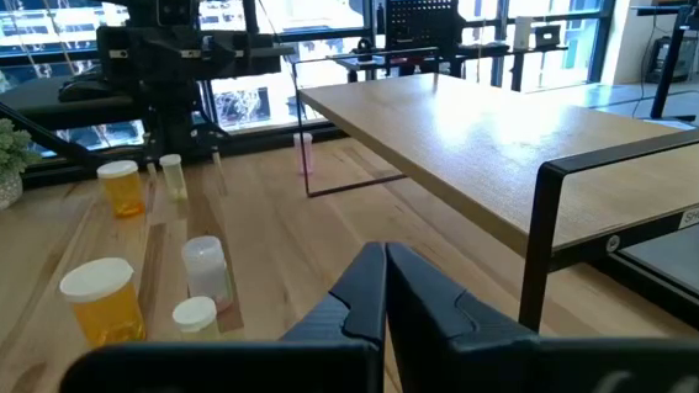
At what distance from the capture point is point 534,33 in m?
2.854

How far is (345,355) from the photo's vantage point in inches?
1.35

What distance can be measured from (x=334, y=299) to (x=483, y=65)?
3663 mm

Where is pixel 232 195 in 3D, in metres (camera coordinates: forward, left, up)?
(0.574, 0.168, 0.002)

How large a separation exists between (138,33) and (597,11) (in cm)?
475.5

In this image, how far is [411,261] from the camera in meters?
0.091

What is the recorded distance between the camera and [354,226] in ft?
1.555

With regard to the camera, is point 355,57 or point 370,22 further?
point 370,22

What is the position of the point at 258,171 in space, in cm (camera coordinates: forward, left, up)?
(65.1, 14.8, 4.0)

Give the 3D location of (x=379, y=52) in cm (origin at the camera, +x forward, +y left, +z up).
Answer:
(260.1, -19.6, 94.8)

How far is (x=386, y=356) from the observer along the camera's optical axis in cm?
29.5

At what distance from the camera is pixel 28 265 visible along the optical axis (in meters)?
0.428

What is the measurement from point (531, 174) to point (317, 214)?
0.323 m

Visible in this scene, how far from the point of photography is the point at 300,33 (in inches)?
142.44

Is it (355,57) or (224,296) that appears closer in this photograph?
(224,296)

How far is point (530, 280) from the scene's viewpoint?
6.29 inches

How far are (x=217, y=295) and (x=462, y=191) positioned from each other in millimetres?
238

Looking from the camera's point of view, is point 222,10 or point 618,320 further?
point 222,10

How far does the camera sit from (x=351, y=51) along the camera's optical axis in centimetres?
276.5

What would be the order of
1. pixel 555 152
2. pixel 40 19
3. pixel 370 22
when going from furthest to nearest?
pixel 370 22, pixel 40 19, pixel 555 152

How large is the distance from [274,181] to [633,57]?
486.7cm

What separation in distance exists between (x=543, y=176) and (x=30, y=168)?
76.2 cm

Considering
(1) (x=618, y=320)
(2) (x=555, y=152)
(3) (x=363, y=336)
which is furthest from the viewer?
(1) (x=618, y=320)
